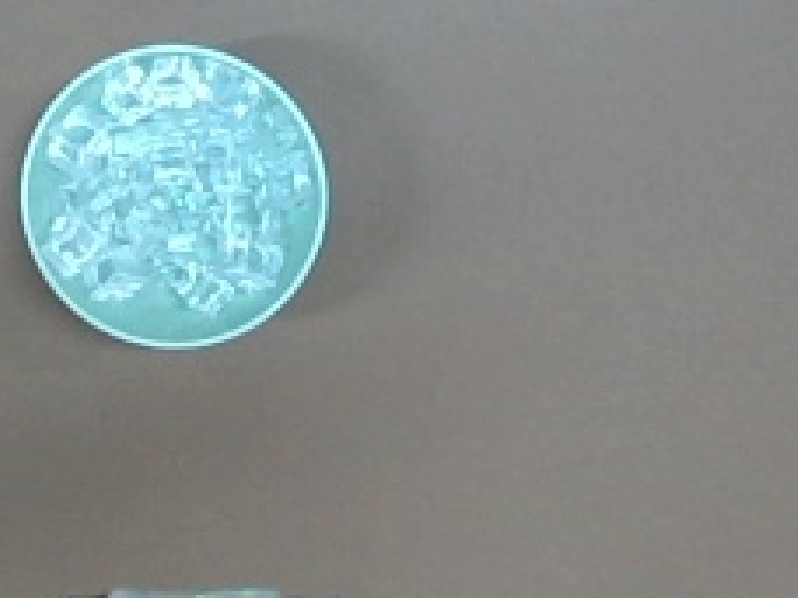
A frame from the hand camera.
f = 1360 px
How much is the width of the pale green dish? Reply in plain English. Measured across, the pale green dish comes to 13.6 cm.
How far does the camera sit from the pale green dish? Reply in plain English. The distance from the camera to the pale green dish comes out to 60.0 cm.
